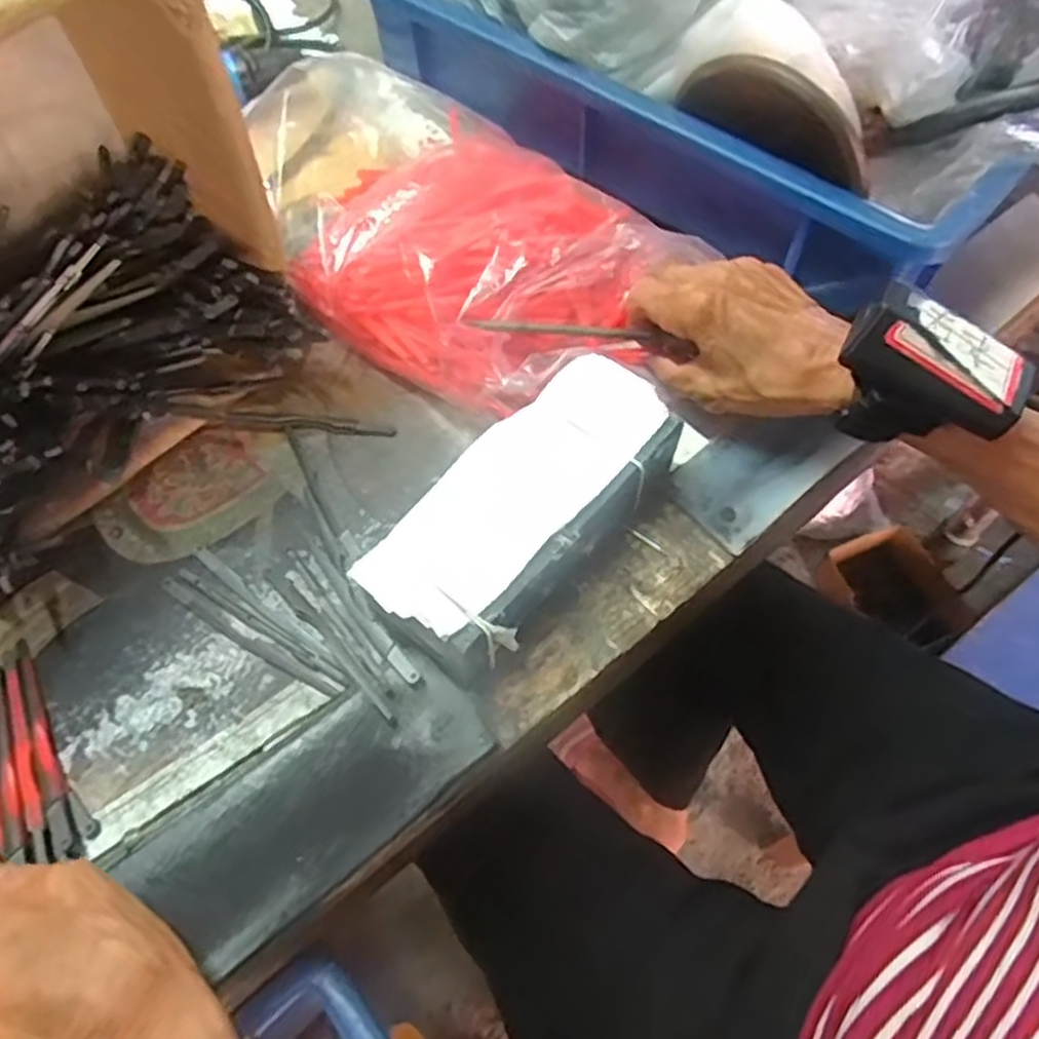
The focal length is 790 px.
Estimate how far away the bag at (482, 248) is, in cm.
44.2
